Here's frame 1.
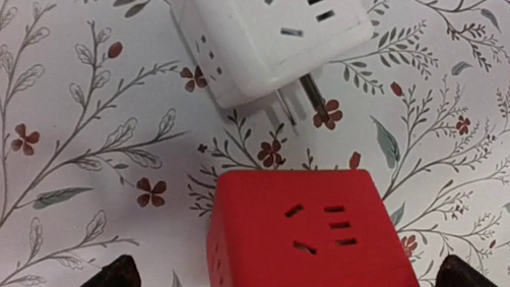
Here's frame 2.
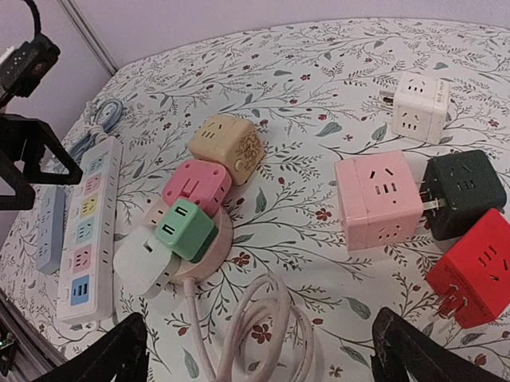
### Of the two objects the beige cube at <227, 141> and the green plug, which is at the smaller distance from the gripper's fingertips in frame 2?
The green plug.

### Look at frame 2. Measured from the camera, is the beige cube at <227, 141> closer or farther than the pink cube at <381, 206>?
Farther.

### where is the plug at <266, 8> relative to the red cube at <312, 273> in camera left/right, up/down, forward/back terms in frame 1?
Left 1.3 cm; up 7.7 cm; forward 1.8 cm.

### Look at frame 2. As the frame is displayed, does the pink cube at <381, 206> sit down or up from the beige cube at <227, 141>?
Down.

